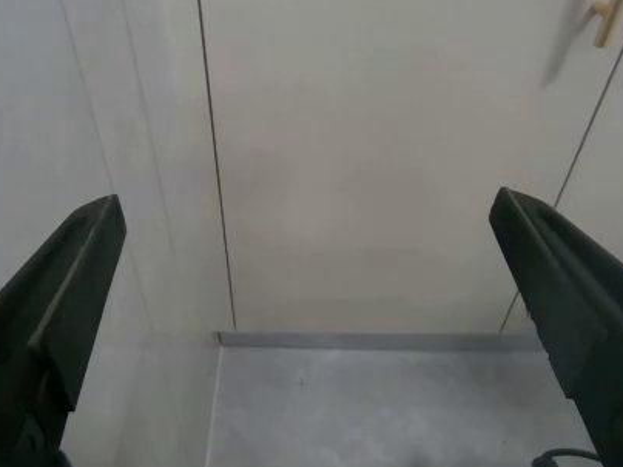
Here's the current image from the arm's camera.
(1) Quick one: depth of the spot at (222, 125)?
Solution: About 0.517 m.
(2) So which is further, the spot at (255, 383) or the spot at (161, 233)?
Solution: The spot at (255, 383).
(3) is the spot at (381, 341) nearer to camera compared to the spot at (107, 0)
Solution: No.
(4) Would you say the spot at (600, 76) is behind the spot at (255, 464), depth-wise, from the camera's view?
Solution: No.
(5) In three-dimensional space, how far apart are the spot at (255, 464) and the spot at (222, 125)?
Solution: About 0.487 m.
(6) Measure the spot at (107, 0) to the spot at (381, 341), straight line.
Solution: About 0.695 m.
